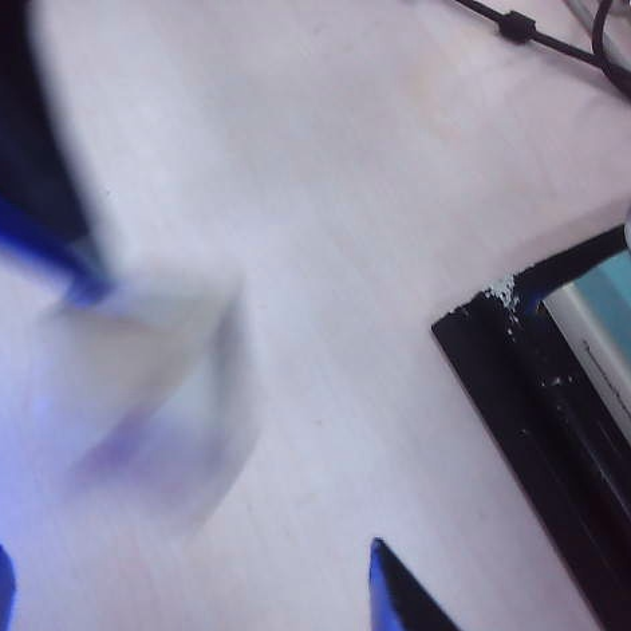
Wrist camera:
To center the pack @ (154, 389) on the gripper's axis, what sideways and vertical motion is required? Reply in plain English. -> Move the gripper 50 mm to the left and 126 mm down.
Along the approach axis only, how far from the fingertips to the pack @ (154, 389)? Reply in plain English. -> 202 mm forward.
